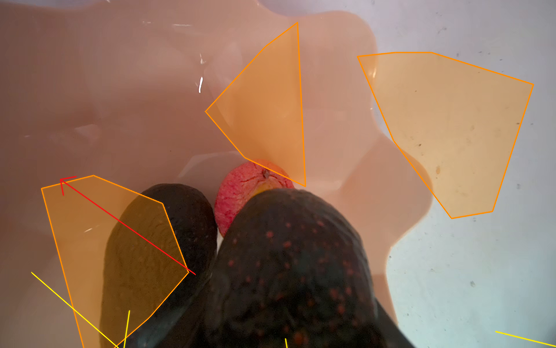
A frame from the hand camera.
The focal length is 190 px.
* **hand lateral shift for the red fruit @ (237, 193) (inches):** left 0.9
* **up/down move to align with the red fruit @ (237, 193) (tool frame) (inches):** up 1.0
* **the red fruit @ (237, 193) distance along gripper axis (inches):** 1.4
